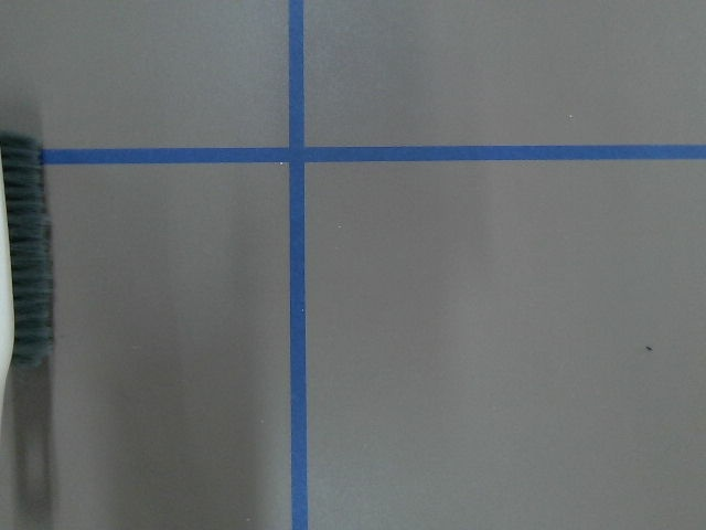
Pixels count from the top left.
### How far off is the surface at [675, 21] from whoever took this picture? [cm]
Close to 35.2 centimetres.

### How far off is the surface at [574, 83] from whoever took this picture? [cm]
The camera is 34.6 centimetres from the surface at [574, 83].

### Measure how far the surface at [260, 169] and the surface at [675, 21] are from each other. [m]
It's about 0.304 metres.

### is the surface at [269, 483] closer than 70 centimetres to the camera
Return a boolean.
true

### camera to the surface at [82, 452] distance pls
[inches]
Somewhere near 12.5 inches.

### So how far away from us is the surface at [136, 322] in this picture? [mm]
The depth is 324 millimetres.

